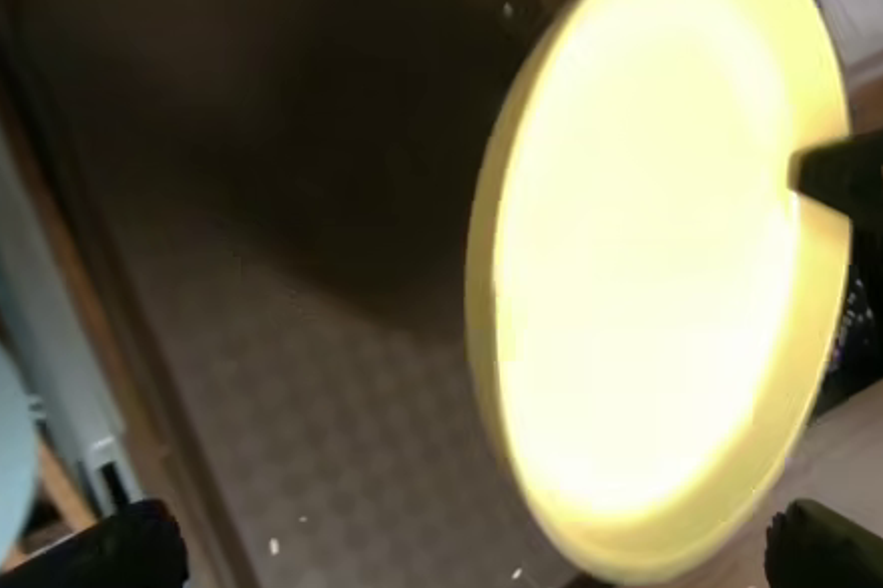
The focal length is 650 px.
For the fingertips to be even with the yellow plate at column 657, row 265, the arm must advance 14 cm.
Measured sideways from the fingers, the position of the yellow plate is 7 cm right.
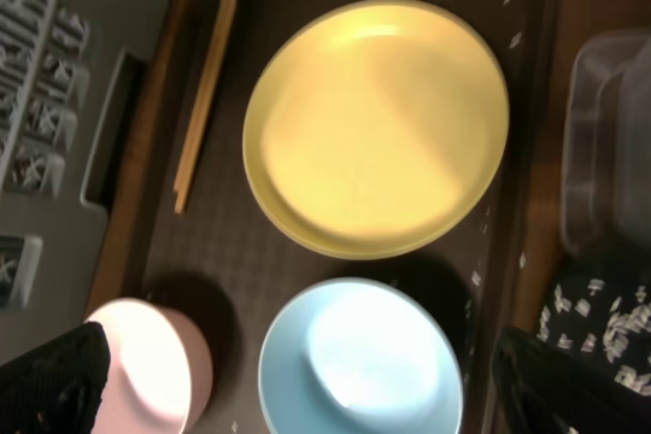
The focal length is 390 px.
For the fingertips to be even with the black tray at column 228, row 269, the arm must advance 20 cm.
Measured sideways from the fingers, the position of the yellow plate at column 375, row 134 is 6 cm right.
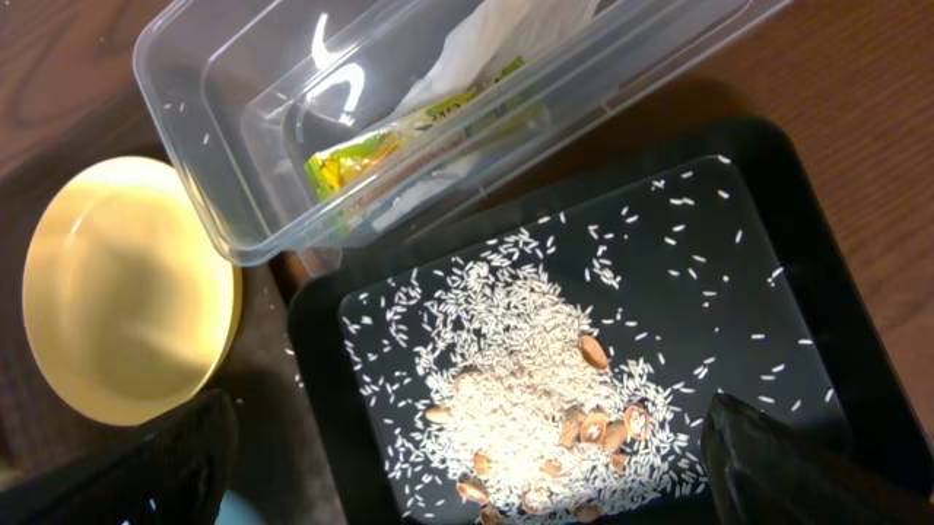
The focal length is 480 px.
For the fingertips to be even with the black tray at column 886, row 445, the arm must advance 9 cm.
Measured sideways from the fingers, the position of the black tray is 19 cm right.
